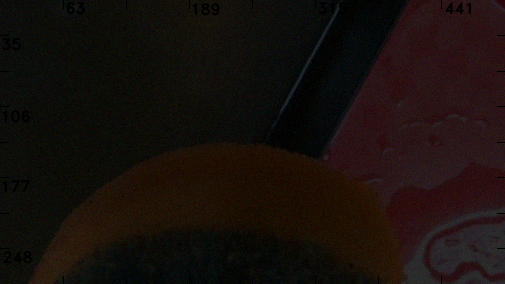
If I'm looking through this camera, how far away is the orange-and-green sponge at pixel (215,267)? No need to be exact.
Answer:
Relative to the camera, the orange-and-green sponge at pixel (215,267) sits at a depth of 69 millimeters.
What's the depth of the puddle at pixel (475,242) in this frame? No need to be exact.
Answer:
The puddle at pixel (475,242) has a depth from the camera of 250 millimeters.
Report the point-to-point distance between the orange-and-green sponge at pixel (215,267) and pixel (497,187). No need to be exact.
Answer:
The straight-line distance between the orange-and-green sponge at pixel (215,267) and pixel (497,187) is 212 millimeters.
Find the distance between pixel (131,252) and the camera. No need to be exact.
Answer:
The camera is separated from pixel (131,252) by 68 millimeters.
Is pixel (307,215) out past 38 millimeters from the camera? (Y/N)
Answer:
Y.
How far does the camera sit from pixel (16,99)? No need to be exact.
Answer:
Seen from the camera, pixel (16,99) lies at a depth of 182 millimeters.
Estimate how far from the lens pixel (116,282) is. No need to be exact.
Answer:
From the viewpoint of this photo, pixel (116,282) is 70 millimeters away.
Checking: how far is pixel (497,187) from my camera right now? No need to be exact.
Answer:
The distance from the camera to pixel (497,187) is 247 millimeters.
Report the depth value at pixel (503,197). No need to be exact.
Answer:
The camera is separated from pixel (503,197) by 250 millimeters.
